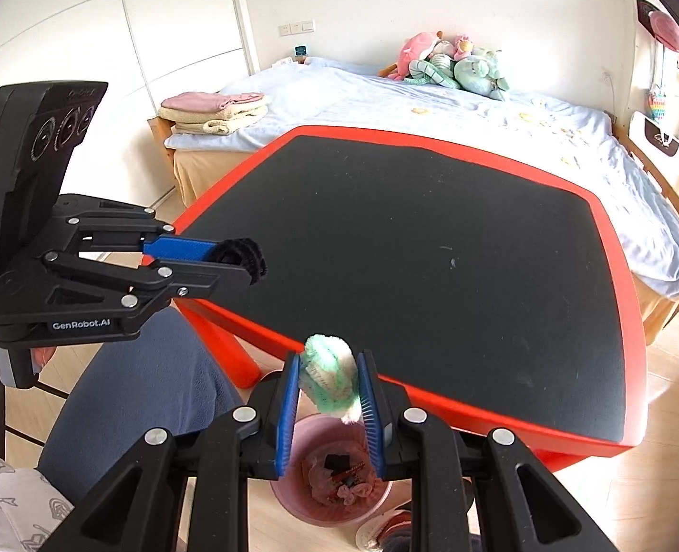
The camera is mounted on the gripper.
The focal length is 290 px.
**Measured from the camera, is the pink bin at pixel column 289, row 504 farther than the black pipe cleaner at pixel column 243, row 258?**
yes

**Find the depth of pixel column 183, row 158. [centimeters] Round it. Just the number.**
93

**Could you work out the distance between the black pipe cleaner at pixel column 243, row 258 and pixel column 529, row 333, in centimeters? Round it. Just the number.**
27

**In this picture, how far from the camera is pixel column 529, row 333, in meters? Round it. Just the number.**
0.25

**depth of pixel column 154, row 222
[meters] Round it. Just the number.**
0.15

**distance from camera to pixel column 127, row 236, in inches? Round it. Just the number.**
5

